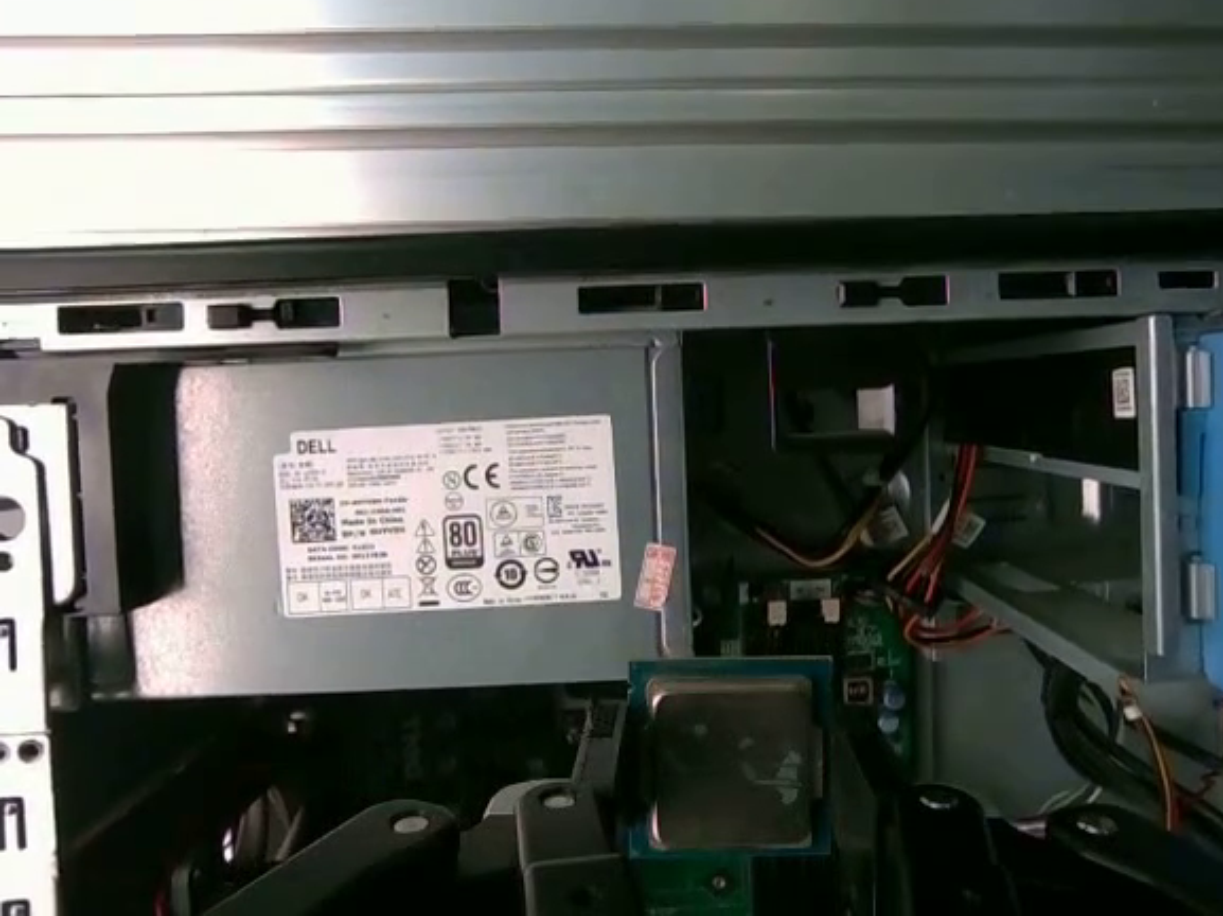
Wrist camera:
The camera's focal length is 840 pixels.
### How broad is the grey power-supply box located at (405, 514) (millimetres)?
From the image, the width of the grey power-supply box located at (405, 514) is estimated at 76 mm.

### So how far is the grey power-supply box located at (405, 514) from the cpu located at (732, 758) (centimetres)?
The Euclidean distance from the grey power-supply box located at (405, 514) to the cpu located at (732, 758) measures 9.1 cm.

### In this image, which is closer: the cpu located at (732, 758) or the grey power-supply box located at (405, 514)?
Looking at the cpu located at (732, 758) and the grey power-supply box located at (405, 514), what sits nearer the lens is the cpu.

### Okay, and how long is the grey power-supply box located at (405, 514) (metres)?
The estimated length of the grey power-supply box located at (405, 514) is 0.114 m.

